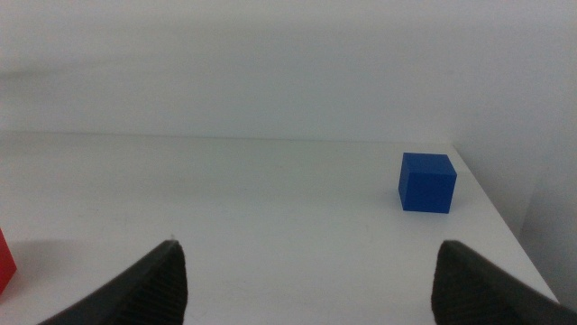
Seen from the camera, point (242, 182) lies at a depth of 52.9 cm.
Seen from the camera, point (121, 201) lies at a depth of 48.3 cm.
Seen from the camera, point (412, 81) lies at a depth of 60.7 cm.
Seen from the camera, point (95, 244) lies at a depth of 41.1 cm.
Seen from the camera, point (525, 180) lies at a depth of 66.4 cm.
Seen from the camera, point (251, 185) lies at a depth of 52.2 cm.
